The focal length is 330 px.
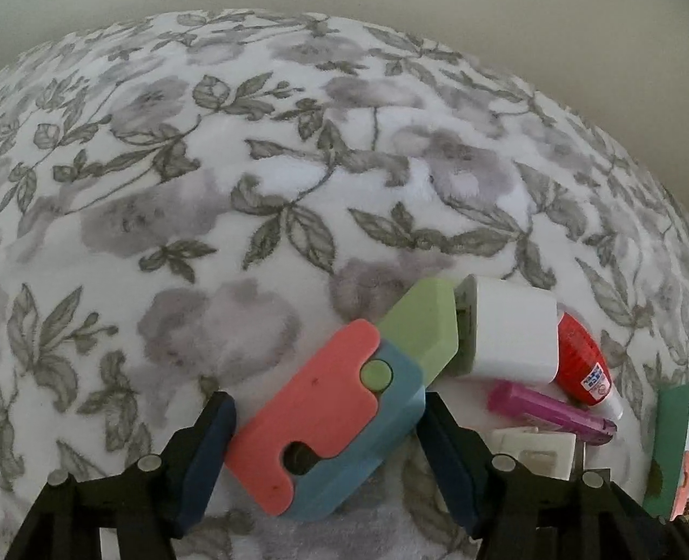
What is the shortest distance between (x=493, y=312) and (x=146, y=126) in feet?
0.730

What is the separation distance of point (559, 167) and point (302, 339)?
22.9 centimetres

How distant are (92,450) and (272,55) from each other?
28.2cm

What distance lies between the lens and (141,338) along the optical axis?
12.1 centimetres

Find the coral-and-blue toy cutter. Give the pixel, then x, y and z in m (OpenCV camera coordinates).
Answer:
[325,422], at (-0.006, 0.044, 0.097)

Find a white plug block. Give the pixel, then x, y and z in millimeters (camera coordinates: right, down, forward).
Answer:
(511, 333), at (66, 20, 117)

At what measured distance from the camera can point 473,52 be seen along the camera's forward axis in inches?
10.84

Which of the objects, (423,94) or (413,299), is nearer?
(413,299)

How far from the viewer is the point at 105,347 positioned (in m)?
0.115

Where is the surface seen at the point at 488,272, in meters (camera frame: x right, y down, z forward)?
(0.072, -0.005, 0.156)

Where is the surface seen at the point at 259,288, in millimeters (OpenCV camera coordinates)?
(-36, 3, 137)

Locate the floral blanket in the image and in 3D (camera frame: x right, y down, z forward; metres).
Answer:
[173,201], at (-0.079, -0.039, 0.138)

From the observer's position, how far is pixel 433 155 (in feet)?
0.567

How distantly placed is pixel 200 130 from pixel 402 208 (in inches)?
5.00

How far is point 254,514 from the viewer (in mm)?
99

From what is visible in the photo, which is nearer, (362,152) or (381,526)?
(381,526)

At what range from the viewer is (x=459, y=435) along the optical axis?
8.3cm

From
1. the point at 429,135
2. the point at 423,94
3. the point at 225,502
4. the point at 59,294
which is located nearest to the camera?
the point at 225,502

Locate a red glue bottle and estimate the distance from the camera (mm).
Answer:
(581, 368), 125 mm

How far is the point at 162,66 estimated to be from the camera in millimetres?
205

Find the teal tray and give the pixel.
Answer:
(673,428)

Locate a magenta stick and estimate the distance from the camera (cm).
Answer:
(552, 414), 11.6 cm

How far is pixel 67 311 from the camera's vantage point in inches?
4.65
